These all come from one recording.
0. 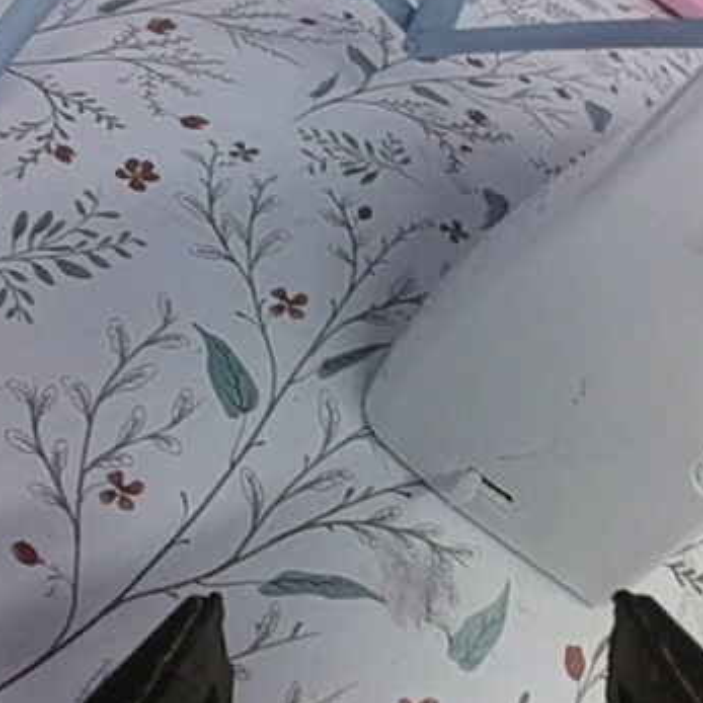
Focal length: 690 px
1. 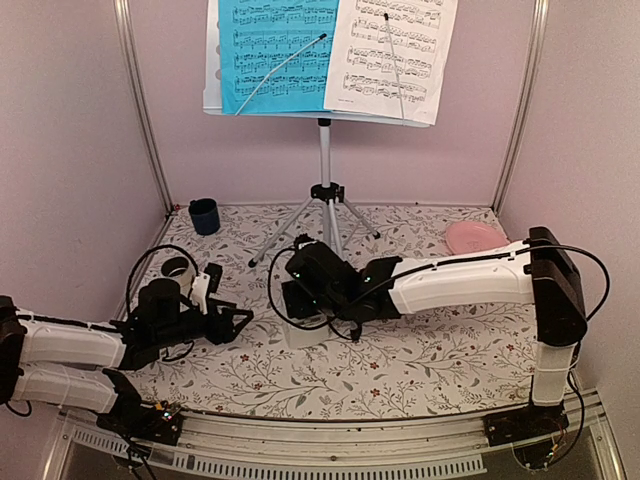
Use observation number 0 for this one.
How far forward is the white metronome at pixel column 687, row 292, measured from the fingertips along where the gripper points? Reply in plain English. Looking down the gripper's axis, the fingertips are behind the white metronome at pixel column 687, row 292 by 0.075 m.
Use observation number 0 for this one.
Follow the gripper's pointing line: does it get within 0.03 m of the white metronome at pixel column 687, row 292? no
